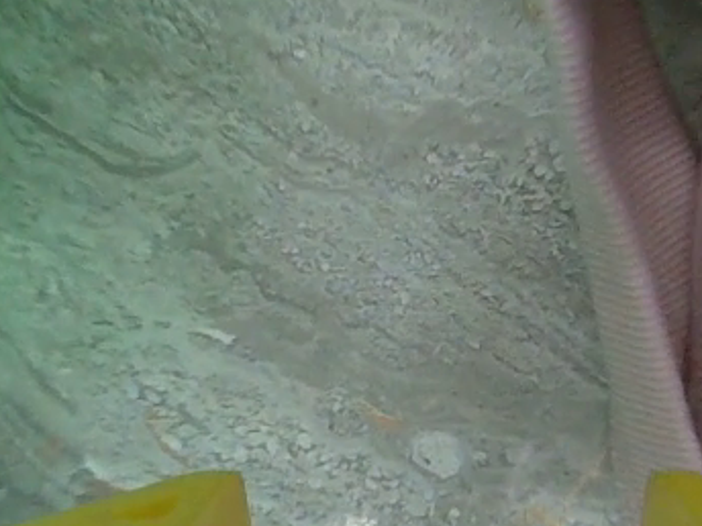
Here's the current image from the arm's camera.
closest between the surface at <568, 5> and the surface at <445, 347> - The surface at <568, 5>
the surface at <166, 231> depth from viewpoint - 175 millimetres
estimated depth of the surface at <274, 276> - 169 millimetres
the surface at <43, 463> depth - 201 millimetres
